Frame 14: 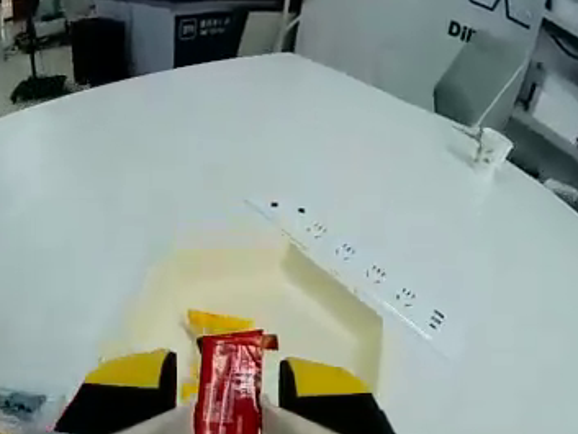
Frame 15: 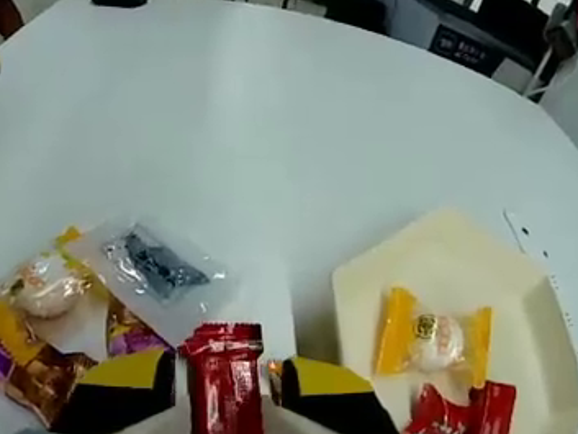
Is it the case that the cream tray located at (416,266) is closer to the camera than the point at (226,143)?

Yes

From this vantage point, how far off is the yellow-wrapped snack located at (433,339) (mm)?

The depth is 161 mm.

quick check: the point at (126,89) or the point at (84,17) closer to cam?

That would be the point at (126,89).

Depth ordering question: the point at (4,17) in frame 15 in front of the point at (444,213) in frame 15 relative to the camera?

No

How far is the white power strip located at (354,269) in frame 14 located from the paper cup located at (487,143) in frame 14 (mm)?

About 434 mm.

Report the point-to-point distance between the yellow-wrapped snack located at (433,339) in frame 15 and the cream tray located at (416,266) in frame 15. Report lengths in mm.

I get 58 mm.

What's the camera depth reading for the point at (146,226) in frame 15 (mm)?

Roughly 173 mm from the viewpoint.

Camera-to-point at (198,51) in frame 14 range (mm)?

Close to 1967 mm.

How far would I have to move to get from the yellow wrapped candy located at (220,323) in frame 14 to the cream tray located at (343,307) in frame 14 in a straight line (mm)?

Approximately 108 mm.

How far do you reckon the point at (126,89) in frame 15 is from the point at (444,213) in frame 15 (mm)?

267 mm or so.

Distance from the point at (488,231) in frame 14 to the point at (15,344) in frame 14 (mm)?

About 601 mm.

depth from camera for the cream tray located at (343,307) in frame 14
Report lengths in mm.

Estimated at 296 mm.

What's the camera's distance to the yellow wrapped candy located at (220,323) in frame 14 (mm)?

Roughly 253 mm.

